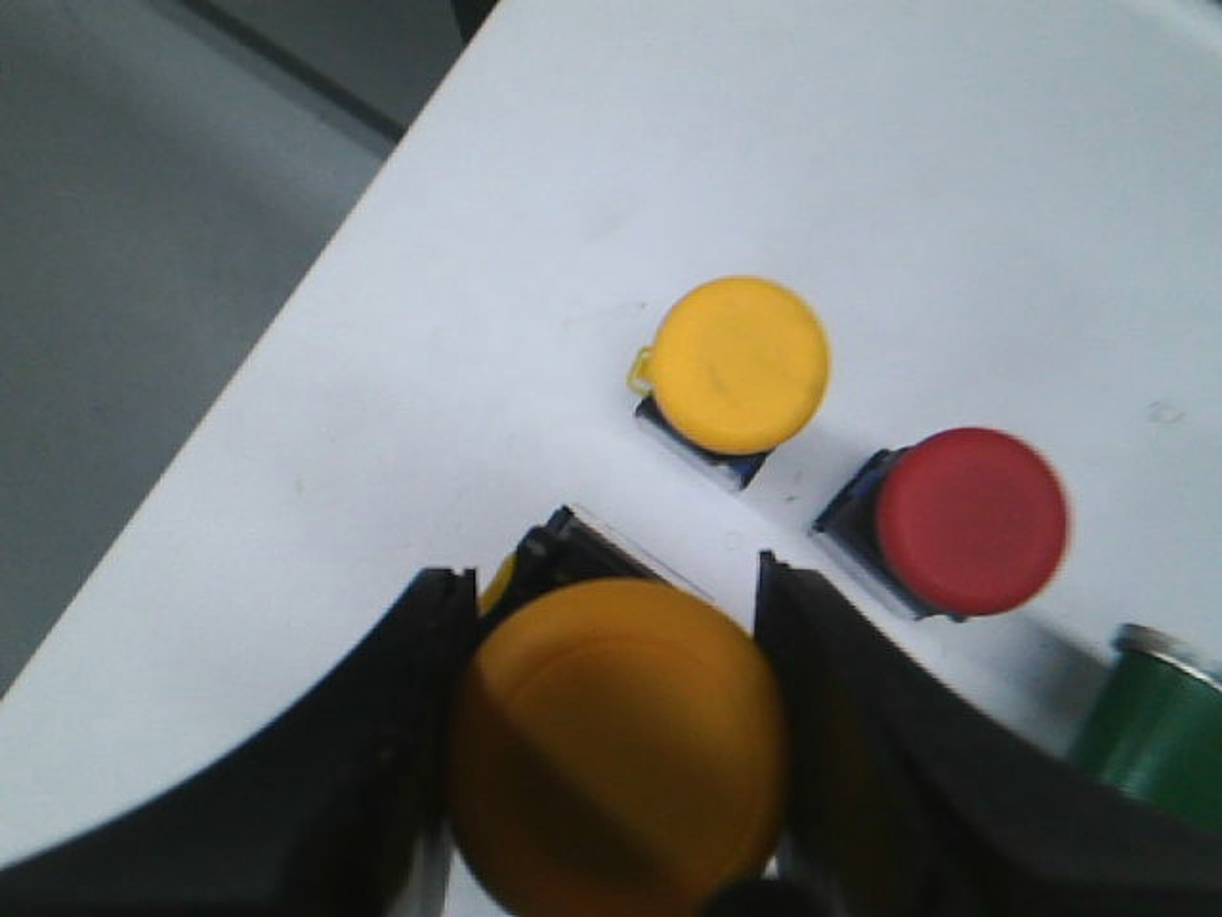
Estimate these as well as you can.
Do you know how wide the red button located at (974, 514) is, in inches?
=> 1.5in
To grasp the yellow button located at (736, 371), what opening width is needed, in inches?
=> 1.5in
